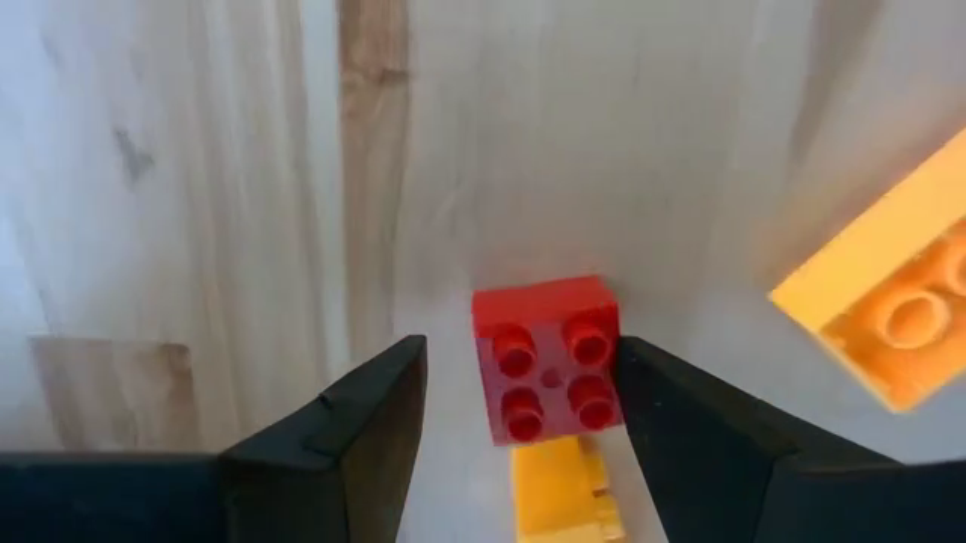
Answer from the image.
Coming at the small red block at (545,325) from the same side as the yellow-orange block at (873,294): is that the right or left in the camera image?
Right.
Because of the yellow-orange block at (873,294), which side of the frame is the safe lane, right or left?
Left.
